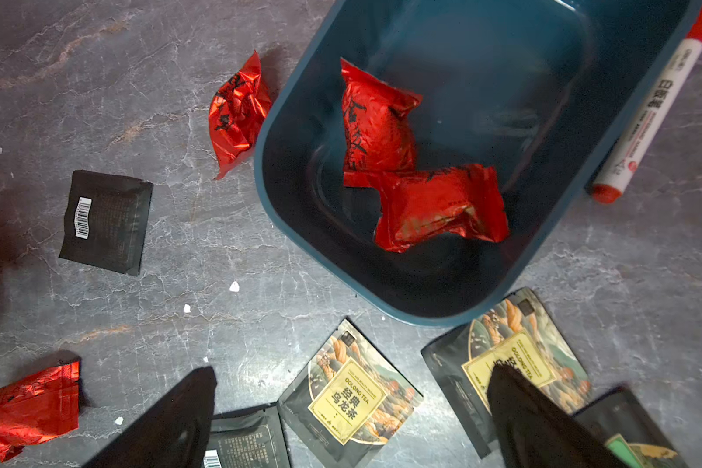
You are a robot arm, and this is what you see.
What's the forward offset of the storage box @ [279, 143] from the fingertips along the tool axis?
Estimated 129 millimetres.
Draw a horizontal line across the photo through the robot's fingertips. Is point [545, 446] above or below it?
In the photo, point [545, 446] is below the robot's fingertips.
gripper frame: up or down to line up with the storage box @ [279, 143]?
Shift up.
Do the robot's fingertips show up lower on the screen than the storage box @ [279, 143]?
Yes.
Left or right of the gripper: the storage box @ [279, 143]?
For the storage box @ [279, 143], it's left.
